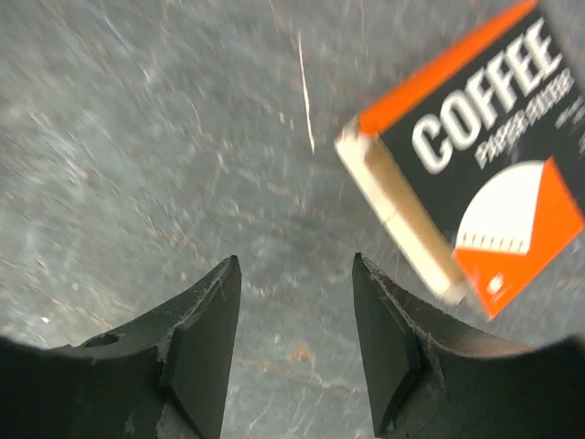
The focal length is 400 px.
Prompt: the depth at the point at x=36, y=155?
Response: 20.8cm

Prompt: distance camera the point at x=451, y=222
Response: 21.5cm

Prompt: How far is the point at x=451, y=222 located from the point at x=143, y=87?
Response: 18.4cm

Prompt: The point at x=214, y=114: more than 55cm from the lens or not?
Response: no

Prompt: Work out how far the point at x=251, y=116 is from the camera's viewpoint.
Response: 23.6cm

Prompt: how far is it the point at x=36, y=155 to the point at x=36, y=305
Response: 8.2cm

